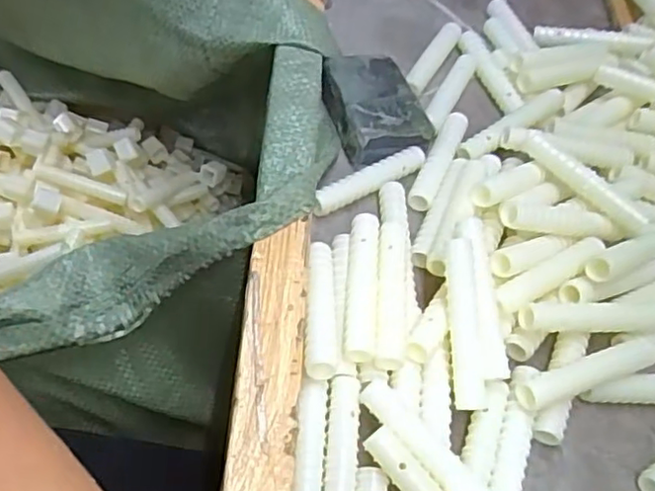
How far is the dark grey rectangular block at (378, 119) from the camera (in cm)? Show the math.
Opposite edges: (338, 55), (380, 160)
Actual size ≈ 7.0 cm
Size in pixels = √((380 - 338)² + (160 - 55)²) = 113 px
Focal length ≈ 620 px
Distance from the camera = focal length × actual size / size in pixels = 620 × 7.0 / 113 = 38.4 cm
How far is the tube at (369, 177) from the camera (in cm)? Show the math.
Opposite edges: (316, 205), (425, 155)
Actual size ≈ 6.9 cm
Size in pixels = √((425 - 316)² + (205 - 155)²) = 120 px
Distance from the camera = focal length × actual size / size in pixels = 620 × 6.9 / 120 = 35.6 cm
